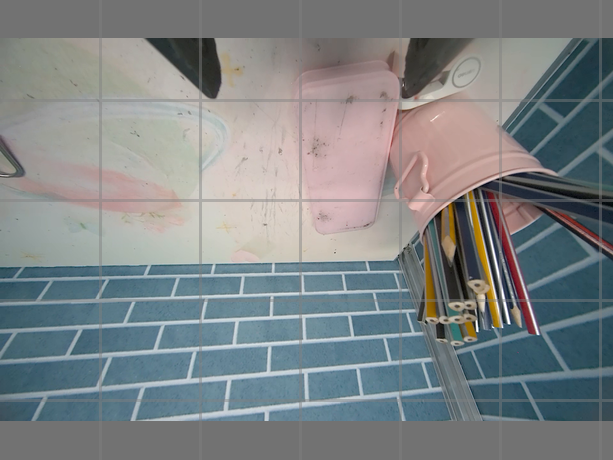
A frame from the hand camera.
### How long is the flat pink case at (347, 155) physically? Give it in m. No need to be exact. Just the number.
0.20

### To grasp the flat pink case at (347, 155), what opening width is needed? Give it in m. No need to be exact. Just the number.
0.09

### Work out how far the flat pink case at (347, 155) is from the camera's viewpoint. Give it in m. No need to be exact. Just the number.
0.22

